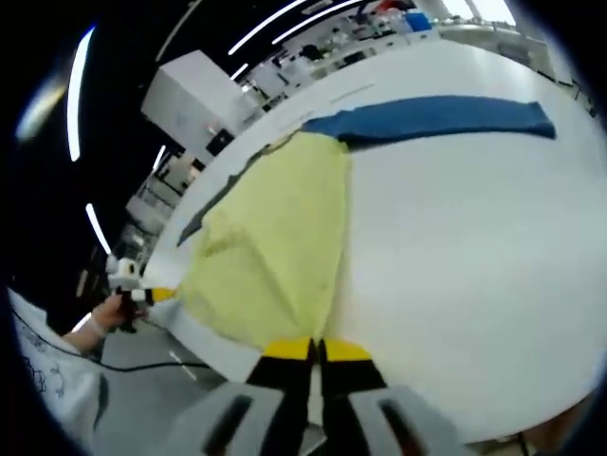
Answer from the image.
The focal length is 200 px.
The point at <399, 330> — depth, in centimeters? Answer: 10.5
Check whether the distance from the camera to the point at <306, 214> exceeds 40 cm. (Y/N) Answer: N.
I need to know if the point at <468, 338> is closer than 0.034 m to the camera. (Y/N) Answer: N.
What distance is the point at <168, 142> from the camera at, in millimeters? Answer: 2432
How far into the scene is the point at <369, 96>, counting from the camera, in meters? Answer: 0.312
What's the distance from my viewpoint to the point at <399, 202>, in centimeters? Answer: 15.2
